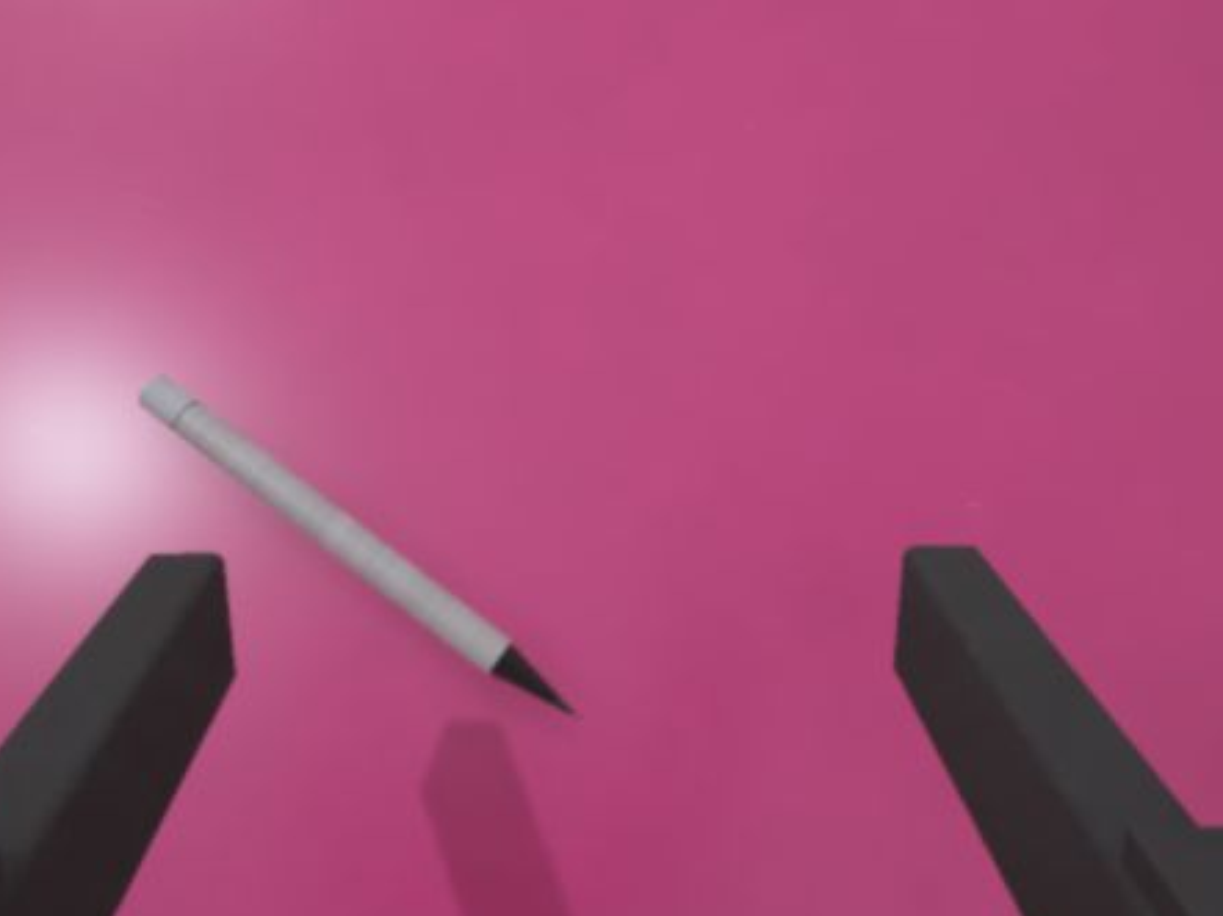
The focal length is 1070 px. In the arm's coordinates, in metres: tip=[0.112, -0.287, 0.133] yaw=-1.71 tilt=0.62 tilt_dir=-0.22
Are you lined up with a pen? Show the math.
Pen: pixel (344, 538)
Going straight down, the gripper lands at: (543, 644)
Offset right in the picture ≈ -0.047 m
Offset up in the picture ≈ 0.024 m
Picture right, in the arm's axes = (cos(yaw), sin(yaw)) = (cos(-1.71), sin(-1.71)) = (-0.139, -0.990)
Picture up, in the arm's axes = (-sin(yaw), cos(yaw)) = (0.990, -0.139)
Move = offset right × picture right + offset up × picture up = -0.047 × (-0.139, -0.990) + 0.024 × (0.990, -0.139) = (0.030, 0.043) m
Goal = tip + move = (0.112, -0.287) + (0.030, 0.043) = (0.142, -0.244) m
Length of the move = √(0.030² + 0.043²) = 0.052 m
Lined up (within 0.02 m)? 0.052 ≥ 0.02, so no
